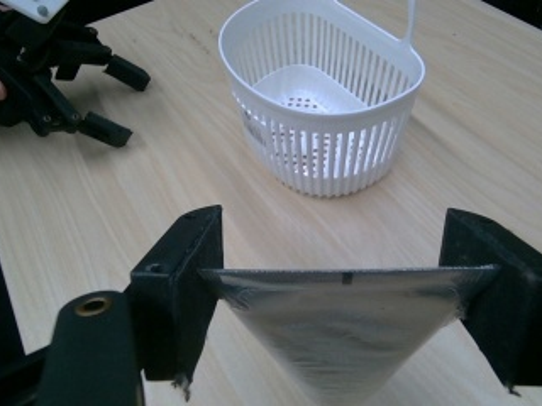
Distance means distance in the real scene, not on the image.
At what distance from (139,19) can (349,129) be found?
1.294ft

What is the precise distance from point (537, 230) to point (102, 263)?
0.34 m

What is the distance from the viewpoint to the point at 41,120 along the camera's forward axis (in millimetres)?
309

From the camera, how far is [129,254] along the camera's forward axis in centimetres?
29.8

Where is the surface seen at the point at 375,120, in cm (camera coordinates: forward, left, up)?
(23.4, -6.8, 5.3)

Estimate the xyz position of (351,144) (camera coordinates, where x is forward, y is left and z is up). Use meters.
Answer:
(0.252, -0.056, 0.040)

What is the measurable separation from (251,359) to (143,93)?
303 mm

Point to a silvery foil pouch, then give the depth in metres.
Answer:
(344, 327), 0.077 metres

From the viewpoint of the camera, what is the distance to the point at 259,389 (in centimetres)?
23.4

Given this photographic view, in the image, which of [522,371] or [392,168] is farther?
[392,168]

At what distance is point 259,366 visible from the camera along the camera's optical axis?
0.793 feet

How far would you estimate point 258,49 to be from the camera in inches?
12.99

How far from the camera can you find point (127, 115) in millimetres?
391

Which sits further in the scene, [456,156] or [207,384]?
[456,156]

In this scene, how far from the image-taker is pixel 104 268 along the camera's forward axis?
29.3 cm

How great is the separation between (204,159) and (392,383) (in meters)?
0.24

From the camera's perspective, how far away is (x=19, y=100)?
1.021 feet

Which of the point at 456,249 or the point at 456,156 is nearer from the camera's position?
the point at 456,249

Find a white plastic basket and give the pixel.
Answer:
(322, 110)
